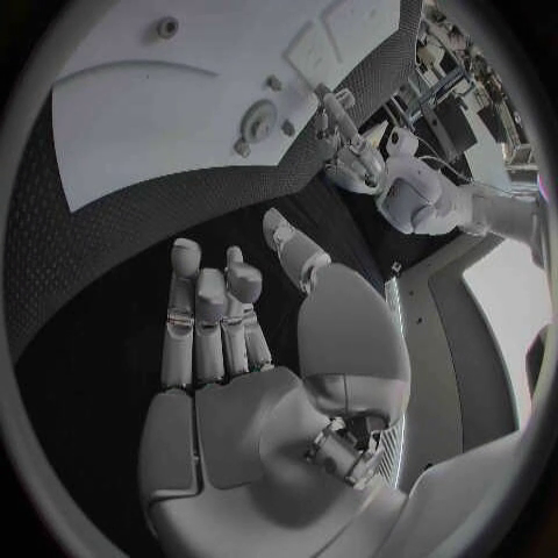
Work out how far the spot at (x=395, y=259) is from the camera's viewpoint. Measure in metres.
Roughly 2.344 m

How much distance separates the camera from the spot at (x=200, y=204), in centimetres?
Roughly 26.4 cm

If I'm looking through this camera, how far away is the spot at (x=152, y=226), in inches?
Roughly 7.9 in

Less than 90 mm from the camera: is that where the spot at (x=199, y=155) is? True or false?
False

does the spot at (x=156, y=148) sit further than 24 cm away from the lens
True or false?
False

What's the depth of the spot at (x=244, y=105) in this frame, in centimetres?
Roughly 15.0 cm

